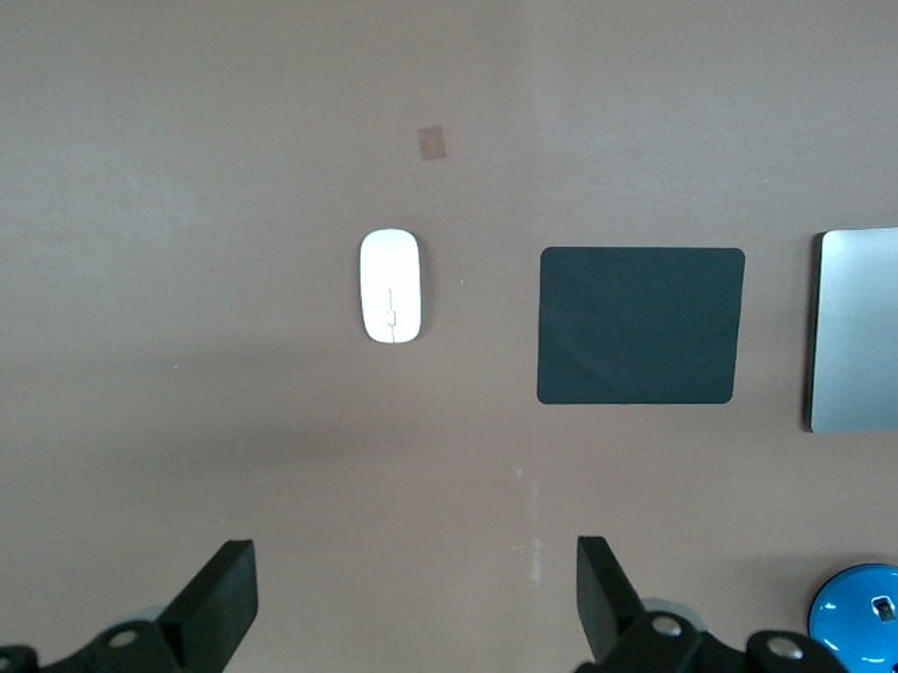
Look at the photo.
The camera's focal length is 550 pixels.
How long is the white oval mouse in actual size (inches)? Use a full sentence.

The longest measurement of the white oval mouse is around 4.4 in.

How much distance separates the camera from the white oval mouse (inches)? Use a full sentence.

The white oval mouse appears at a camera distance of 21.1 in.

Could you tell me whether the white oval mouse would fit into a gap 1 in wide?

Nope

